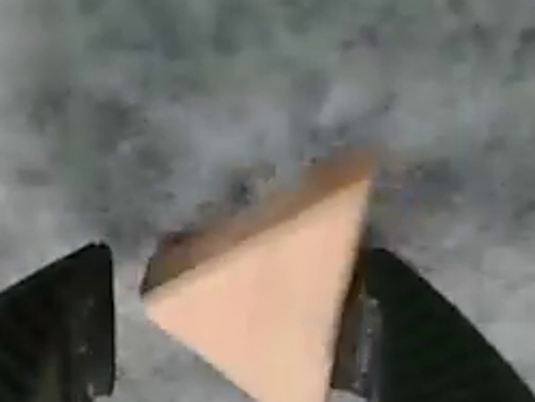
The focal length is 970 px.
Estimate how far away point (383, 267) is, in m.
0.12
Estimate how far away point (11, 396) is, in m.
0.10
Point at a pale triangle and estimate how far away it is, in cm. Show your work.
Location: (269, 304)
Edge pixels: (153, 257), (344, 297)
Apparent size = √((344 − 153)² + (297 − 257)²) = 195 px
True size ≈ 2.4 cm
Distance from the camera = focal length × true size / apparent size = 970 × 2.4 / 195 = 11.9 cm
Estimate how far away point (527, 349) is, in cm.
13.2
